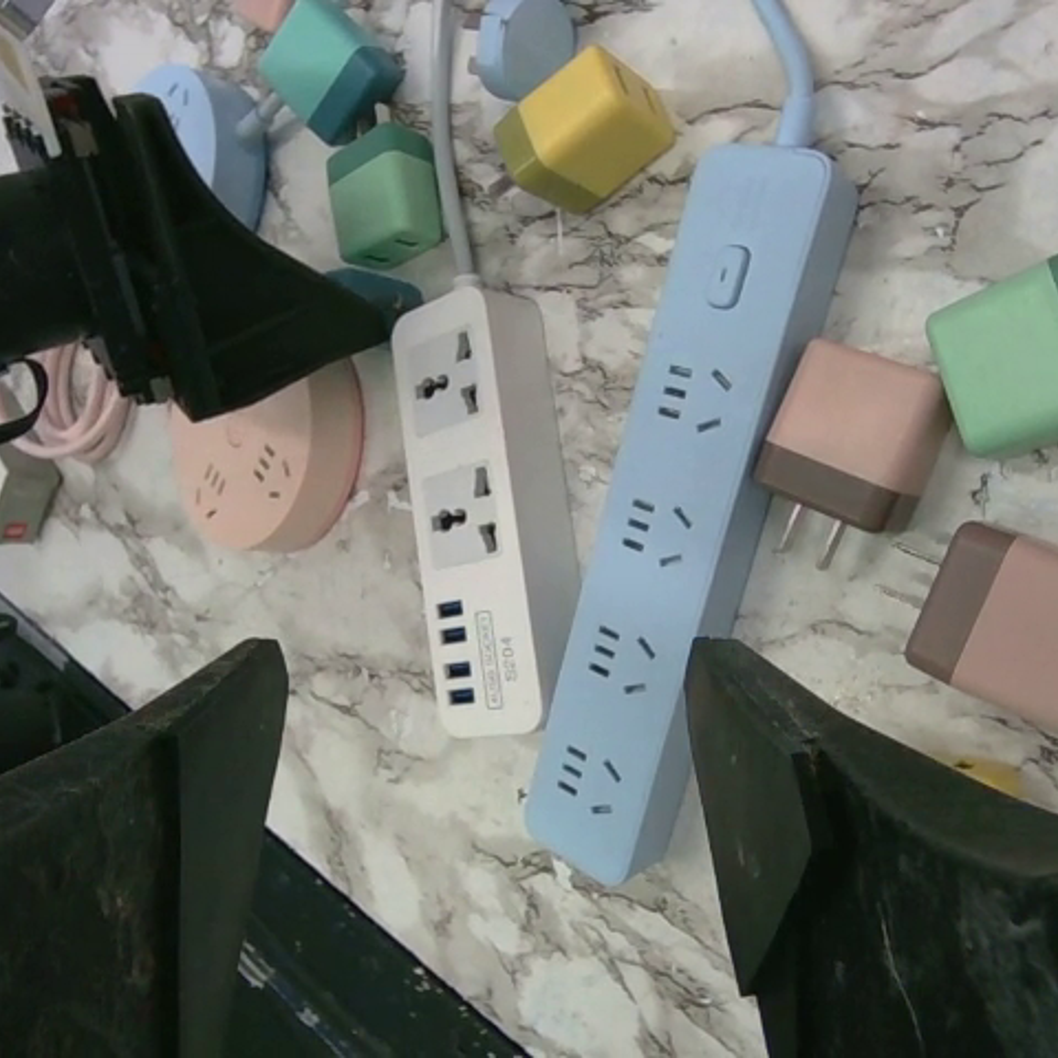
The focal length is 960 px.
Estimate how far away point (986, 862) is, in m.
0.061
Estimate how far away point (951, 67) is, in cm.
26.6
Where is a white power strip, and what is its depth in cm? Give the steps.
Location: (494, 538)
Opposite edges: (463, 287), (520, 733)
Span in the image = √((520 - 463)² + (733 - 287)²) = 450 px
True span ≈ 15.7 cm
Distance = focal length × true span / span in the image = 960 × 15.7 / 450 = 33.5 cm
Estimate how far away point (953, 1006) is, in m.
0.062
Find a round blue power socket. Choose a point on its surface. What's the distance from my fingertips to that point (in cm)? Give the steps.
Where the fingertips would meet: pixel (487, 653), depth ≈ 14.9 cm
Round blue power socket: pixel (210, 104), depth ≈ 44.5 cm
Forward = object depth - fingertip depth = 44.5 - 14.9 = 29.6 cm
Right of the fingertips ≈ -14.4 cm
Down from the fingertips ≈ -22.0 cm
Distance = √(forward² + right² + down²) = √(29.6² + (-14.4)² + (-22.0)²) = 39.6 cm
